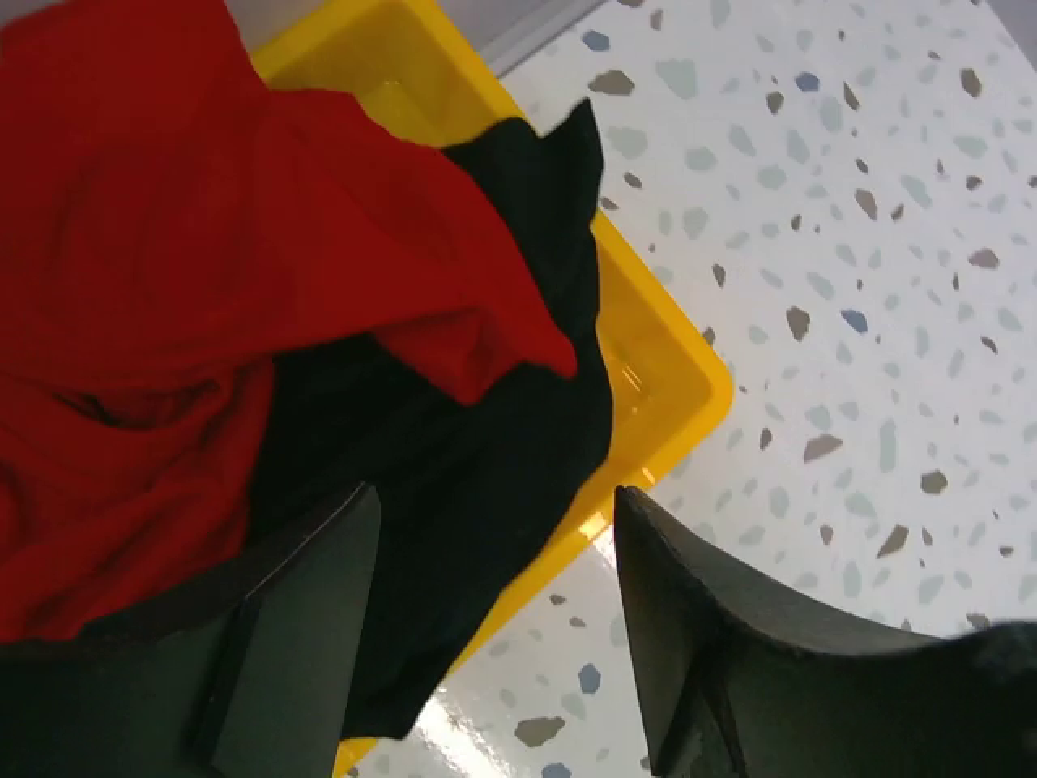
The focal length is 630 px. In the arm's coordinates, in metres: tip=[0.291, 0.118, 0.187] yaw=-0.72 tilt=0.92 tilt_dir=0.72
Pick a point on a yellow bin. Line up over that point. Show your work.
Yellow bin: at (394, 52)
Spot straight below the gripper: (467, 479)
Offset right in the picture ~ -0.030 m
Offset up in the picture ~ 0.192 m
Picture right, in the arm's axes = (cos(yaw), sin(yaw)) = (cos(-0.72), sin(-0.72)) = (0.752, -0.659)
Picture up, in the arm's axes = (-sin(yaw), cos(yaw)) = (0.659, 0.752)
Move = offset right * picture right + offset up * picture up = -0.030 * (0.752, -0.659) + 0.192 * (0.659, 0.752) = (0.104, 0.164) m
Target = tip + move = (0.291, 0.118) + (0.104, 0.164) = (0.395, 0.282) m
Length of the move = sqrt(0.104**2 + 0.164**2) = 0.194 m
Already lined up (within 0.02 m)? 0.194 >= 0.02, so no
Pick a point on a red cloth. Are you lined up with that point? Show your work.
Red cloth: at (203, 222)
Spot straight below the gripper: (467, 479)
Offset right in the picture ~ -0.073 m
Offset up in the picture ~ 0.069 m
Picture right, in the arm's axes = (cos(yaw), sin(yaw)) = (cos(-0.72), sin(-0.72)) = (0.752, -0.659)
Picture up, in the arm's axes = (-sin(yaw), cos(yaw)) = (0.659, 0.752)
Move = offset right * picture right + offset up * picture up = -0.073 * (0.752, -0.659) + 0.069 * (0.659, 0.752) = (-0.009, 0.100) m
Target = tip + move = (0.291, 0.118) + (-0.009, 0.100) = (0.282, 0.218) m
Length of the move = sqrt((-0.009)**2 + 0.100**2) = 0.100 m
Lined up (within 0.02 m)? 0.100 >= 0.02, so no
